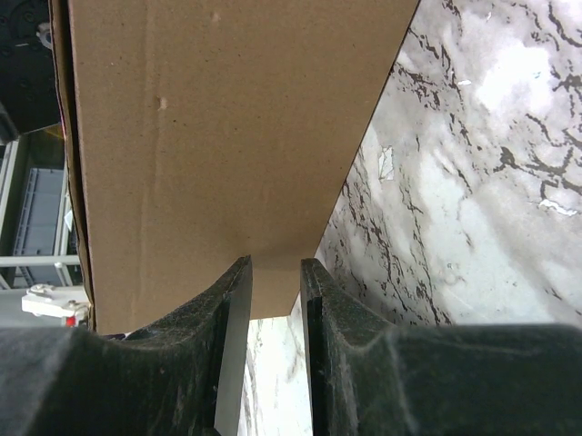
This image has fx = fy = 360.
Input: Tool tip moves 3.1 cm along its heading. Still short of the cardboard at column 216, row 115 afterwards?
Output: no
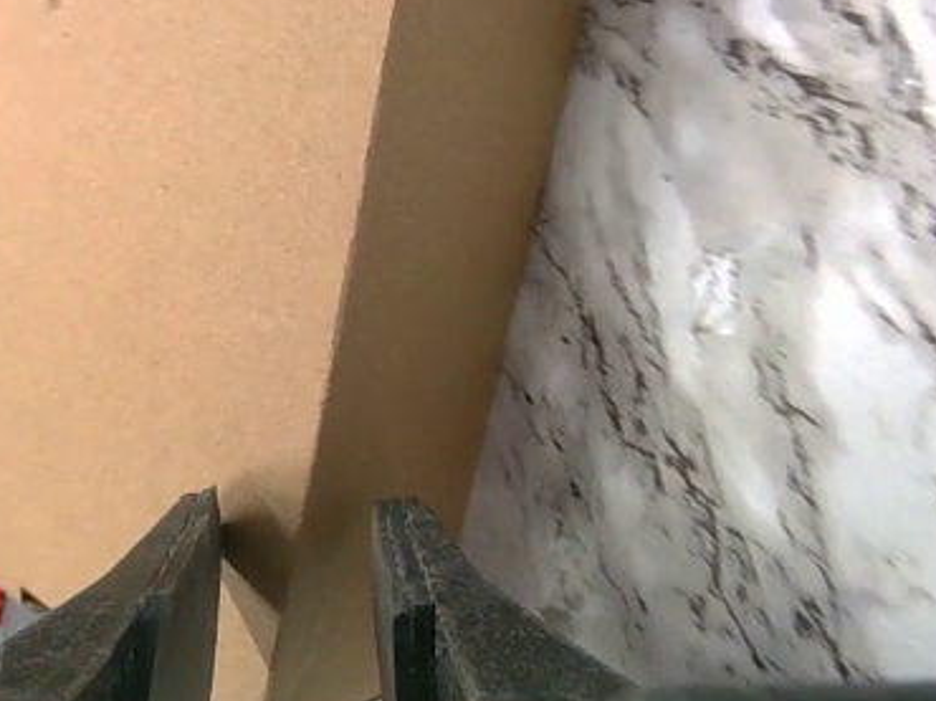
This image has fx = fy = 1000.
Input: Tool tip moves 11 cm along its heading. Still short of the cardboard at column 277, row 29 afterwards?
Output: no
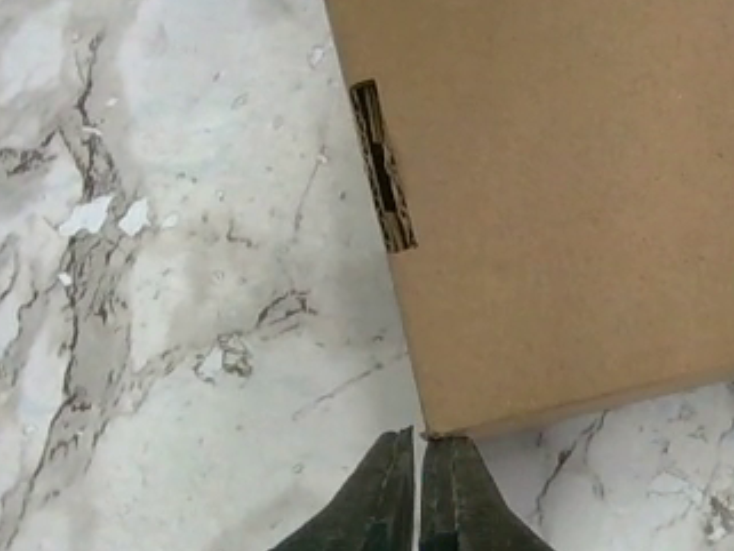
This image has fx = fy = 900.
Input: Tool tip moves 6.5 cm along its heading. Still short of the cardboard at column 728, row 94 afterwards?
Output: no
